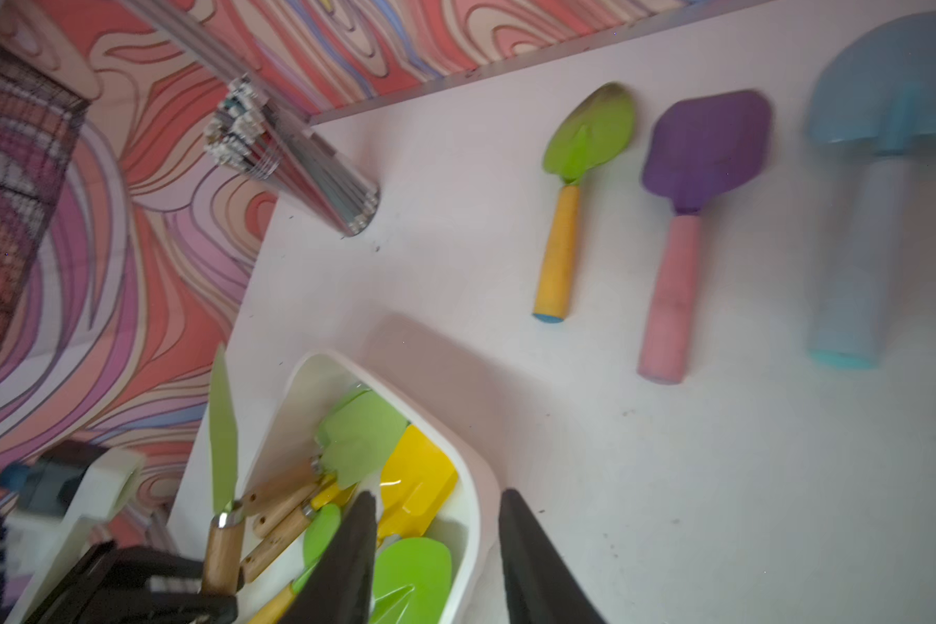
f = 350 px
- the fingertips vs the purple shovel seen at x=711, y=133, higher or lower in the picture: Lower.
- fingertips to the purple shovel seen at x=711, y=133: 290 millimetres.
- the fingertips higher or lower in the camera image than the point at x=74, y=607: Higher.
